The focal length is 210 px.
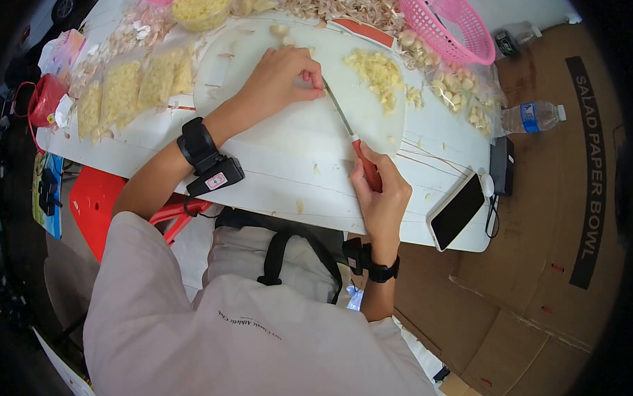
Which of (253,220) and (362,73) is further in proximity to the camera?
(253,220)

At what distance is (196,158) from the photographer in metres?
0.20

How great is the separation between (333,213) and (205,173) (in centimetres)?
17.6

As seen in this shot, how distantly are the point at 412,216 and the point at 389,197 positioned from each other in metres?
0.12

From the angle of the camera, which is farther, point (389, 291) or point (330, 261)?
point (330, 261)

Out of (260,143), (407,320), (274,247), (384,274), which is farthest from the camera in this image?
(407,320)

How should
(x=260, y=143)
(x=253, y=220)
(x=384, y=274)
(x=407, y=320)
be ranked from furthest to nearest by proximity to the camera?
1. (x=407, y=320)
2. (x=253, y=220)
3. (x=384, y=274)
4. (x=260, y=143)

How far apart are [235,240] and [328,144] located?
250 millimetres

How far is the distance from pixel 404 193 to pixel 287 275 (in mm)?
226

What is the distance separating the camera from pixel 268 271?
1.092 feet

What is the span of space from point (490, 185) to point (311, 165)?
15.58 inches

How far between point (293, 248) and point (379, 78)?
0.32m

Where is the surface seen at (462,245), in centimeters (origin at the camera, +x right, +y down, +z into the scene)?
(32.2, 10.4, 38.4)

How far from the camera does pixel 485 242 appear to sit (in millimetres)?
386

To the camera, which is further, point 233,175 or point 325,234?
point 325,234

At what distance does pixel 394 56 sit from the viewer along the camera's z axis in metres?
0.30

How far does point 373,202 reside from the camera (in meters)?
0.26

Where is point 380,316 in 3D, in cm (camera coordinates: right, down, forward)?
(11.7, 21.2, 33.1)

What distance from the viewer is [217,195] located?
0.26 m

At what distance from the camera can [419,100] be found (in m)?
0.32

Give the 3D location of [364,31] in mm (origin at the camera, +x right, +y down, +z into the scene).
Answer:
(85, -281, 276)

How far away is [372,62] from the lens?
0.28 metres

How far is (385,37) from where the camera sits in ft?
0.92
